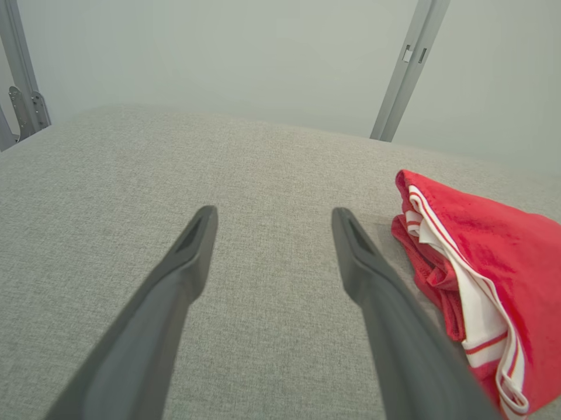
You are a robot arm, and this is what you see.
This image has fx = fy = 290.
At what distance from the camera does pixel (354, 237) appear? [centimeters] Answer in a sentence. I'd say 9.2 cm.
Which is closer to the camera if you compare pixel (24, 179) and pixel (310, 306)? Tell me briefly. Pixel (310, 306).
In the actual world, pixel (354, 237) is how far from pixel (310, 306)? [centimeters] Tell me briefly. roughly 14.0 cm
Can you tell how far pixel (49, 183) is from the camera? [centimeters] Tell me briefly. 27.2 cm or so.
